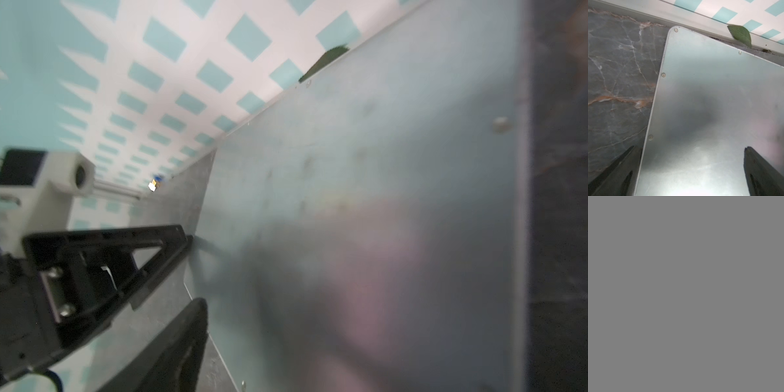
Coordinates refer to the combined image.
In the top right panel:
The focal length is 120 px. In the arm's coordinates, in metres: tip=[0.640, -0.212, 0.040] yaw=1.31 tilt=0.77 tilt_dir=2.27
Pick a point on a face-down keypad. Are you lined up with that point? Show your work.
Face-down keypad: at (740, 111)
Where the gripper would land if it went straight down: (679, 145)
Error right in the picture ~ 0.083 m
Error up in the picture ~ 0.027 m
Picture right, in the arm's axes = (cos(yaw), sin(yaw)) = (cos(1.31), sin(1.31)) = (0.258, 0.966)
Picture up, in the arm's axes = (-sin(yaw), cos(yaw)) = (-0.966, 0.258)
Move = error right * picture right + error up * picture up = 0.083 * (0.258, 0.966) + 0.027 * (-0.966, 0.258) = (-0.005, 0.087) m
Goal = tip + move = (0.640, -0.212) + (-0.005, 0.087) = (0.635, -0.125) m
Length of the move = sqrt((-0.005)**2 + 0.087**2) = 0.087 m
Lined up (within 0.02 m)? 0.087 >= 0.02, so no
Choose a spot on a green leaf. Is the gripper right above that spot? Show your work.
Green leaf: at (740, 35)
Where the gripper would land if it went straight down: (679, 145)
Error right in the picture ~ 0.116 m
Error up in the picture ~ 0.144 m
Picture right, in the arm's axes = (cos(yaw), sin(yaw)) = (cos(1.31), sin(1.31)) = (0.258, 0.966)
Picture up, in the arm's axes = (-sin(yaw), cos(yaw)) = (-0.966, 0.258)
Move = error right * picture right + error up * picture up = 0.116 * (0.258, 0.966) + 0.144 * (-0.966, 0.258) = (-0.109, 0.149) m
Goal = tip + move = (0.640, -0.212) + (-0.109, 0.149) = (0.531, -0.063) m
Length of the move = sqrt((-0.109)**2 + 0.149**2) = 0.185 m
Lined up (within 0.02 m)? 0.185 >= 0.02, so no
